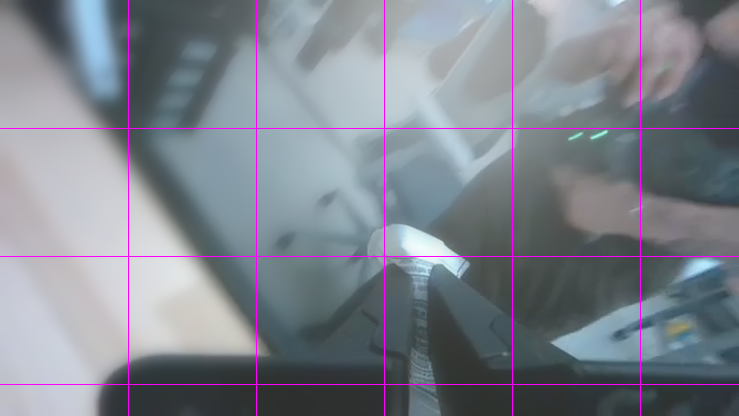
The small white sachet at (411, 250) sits 10 centimetres from the camera.
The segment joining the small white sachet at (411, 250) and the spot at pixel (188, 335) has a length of 22 centimetres.
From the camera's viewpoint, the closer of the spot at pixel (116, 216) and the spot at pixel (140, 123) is the spot at pixel (116, 216).
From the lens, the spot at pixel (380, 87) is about 276 centimetres away.
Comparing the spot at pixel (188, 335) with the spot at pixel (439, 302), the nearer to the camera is the spot at pixel (439, 302).
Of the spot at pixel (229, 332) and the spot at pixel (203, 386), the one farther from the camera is the spot at pixel (229, 332).
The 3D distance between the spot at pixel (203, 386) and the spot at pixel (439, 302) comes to 5 centimetres.
